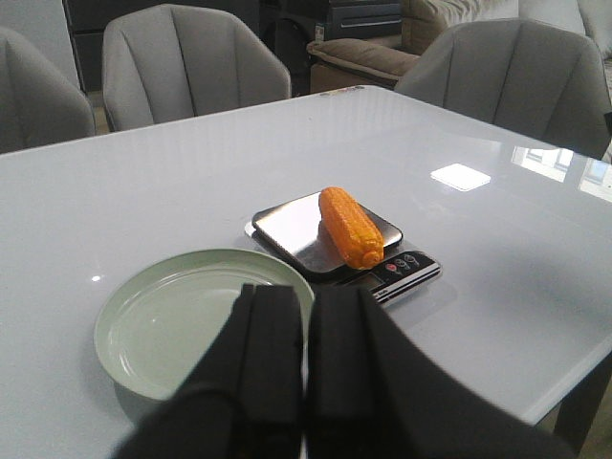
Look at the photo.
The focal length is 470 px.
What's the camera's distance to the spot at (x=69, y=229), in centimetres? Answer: It's roughly 59.9 centimetres from the lens.
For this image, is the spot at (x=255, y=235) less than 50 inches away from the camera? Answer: Yep
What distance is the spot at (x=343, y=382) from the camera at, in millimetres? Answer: Looks like 81 millimetres.
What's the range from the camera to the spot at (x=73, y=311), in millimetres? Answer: The camera is 470 millimetres from the spot at (x=73, y=311).
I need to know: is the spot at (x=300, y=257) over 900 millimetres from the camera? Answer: Nope
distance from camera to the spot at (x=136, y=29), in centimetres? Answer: That's 114.1 centimetres.
